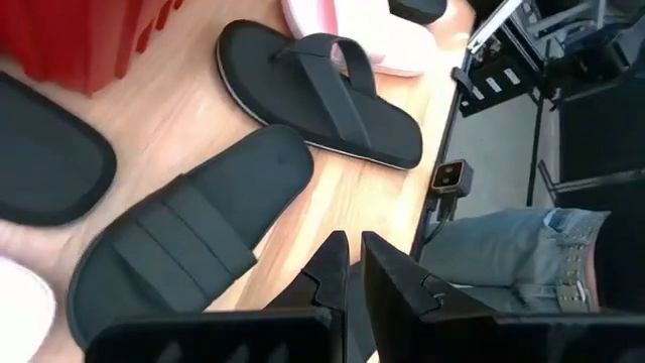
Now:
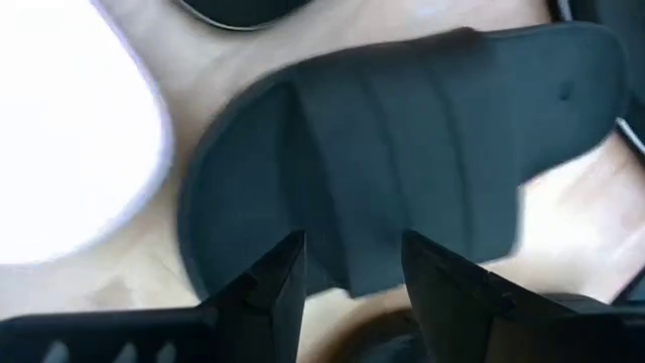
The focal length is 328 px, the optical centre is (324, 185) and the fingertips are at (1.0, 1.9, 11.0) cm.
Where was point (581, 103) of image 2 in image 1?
[290, 161]
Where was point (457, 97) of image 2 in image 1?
[187, 216]
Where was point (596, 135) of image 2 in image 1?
[308, 171]
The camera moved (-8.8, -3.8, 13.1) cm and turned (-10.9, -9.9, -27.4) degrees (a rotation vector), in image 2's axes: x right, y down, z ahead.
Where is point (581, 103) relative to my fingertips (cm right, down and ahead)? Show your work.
Match in image 1: (290, 161)
Lens distortion: small
Without the rotation = (290, 161) rotated by (10.9, 9.9, 27.4) degrees = (375, 99)
Disparity in x = 375 − 581 = -206 px
Pixels from centre = 375 − 324 = 51 px
Depth = (focal length × move right − pixels from centre × move ahead) / disparity = (328 × (-8.8) − 51 × 13.1) / (-206) = (-2886.4 − 668.1) / (-206) = -3554.5 / (-206) = 17.3 cm
Right of the camera ≈ 13.7 cm
Down from the camera ≈ -4.4 cm
From the fingertips = (right, down, depth) − fingertips = (13.7, -4.4, 17.3) − (1.0, 1.9, 11.0) = (12.7, -6.3, 6.3) cm
If I closed now, would that point be between the fingertips? no
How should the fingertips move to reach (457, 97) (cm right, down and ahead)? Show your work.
Match in image 1: (187, 216)
Lens distortion: small
Without the rotation = (187, 216) rotated by (10.9, 9.9, 27.4) degrees = (262, 104)
Disparity in x = 262 − 457 = -195 px
Pixels from centre = 262 − 324 = -62 px
Depth = (focal length × move right − pixels from centre × move ahead) / disparity = (328 × (-8.8) − (-62) × 13.1) / (-195) = (-2886.4 − (-812.2)) / (-195) = -2074.2 / (-195) = 10.6 cm
Right of the camera = (x − centre x) × depth / focal length = (457 − 324) × 10.6 / 328 = 4.3 cm
Down from the camera = (y − centre y) × depth / focal length = (97 − 185) × 10.6 / 328 = -2.8 cm
From the fingertips = (right, down, depth) − fingertips = (4.3, -2.8, 10.6) − (1.0, 1.9, 11.0) = (3.3, -4.7, -0.4) cm
If I closed now, would that point be between the fingertips? no
